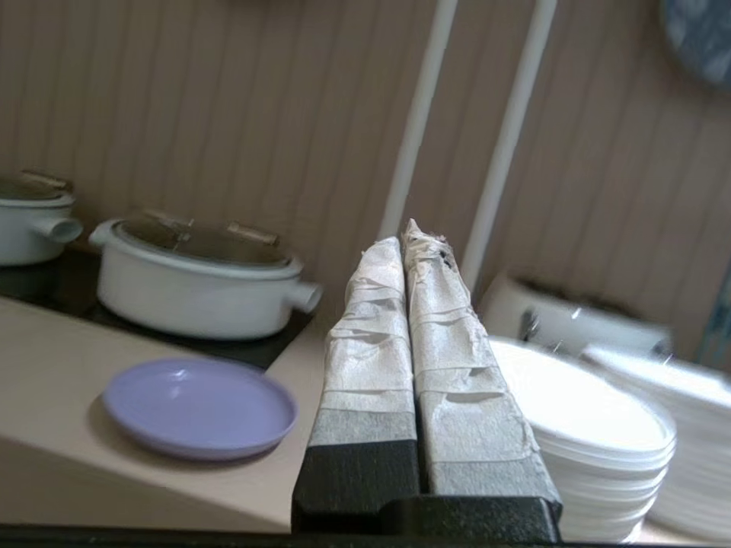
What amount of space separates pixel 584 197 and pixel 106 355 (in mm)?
795

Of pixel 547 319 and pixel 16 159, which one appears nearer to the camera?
pixel 547 319

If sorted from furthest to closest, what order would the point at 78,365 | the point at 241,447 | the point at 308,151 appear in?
the point at 308,151, the point at 78,365, the point at 241,447

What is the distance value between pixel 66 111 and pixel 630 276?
1.11 m

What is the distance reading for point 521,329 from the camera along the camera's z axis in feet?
2.53

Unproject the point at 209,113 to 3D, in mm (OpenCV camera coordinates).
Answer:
(-294, -303, 922)

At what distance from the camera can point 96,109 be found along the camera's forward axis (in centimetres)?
94.7

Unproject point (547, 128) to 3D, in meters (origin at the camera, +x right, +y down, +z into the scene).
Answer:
(0.322, -0.257, 0.863)

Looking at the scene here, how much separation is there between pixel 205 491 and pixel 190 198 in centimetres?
66.0

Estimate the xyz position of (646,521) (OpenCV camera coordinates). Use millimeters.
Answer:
(292, 257, 503)

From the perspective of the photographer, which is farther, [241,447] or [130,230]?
[130,230]

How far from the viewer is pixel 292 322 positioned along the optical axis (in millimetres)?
851

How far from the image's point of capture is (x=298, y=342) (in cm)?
76.7

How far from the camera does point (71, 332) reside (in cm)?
62.8

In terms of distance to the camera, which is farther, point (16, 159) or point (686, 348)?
point (16, 159)

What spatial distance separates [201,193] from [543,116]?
646 millimetres

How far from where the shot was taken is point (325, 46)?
35.23 inches

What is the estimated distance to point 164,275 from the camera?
2.247 feet

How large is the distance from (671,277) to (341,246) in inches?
22.76

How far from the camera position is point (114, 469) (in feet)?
1.33

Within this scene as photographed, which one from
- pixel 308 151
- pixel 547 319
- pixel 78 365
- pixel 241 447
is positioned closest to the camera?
pixel 241 447

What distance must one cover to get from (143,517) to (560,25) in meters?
0.94

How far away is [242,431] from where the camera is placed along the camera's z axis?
1.606 ft
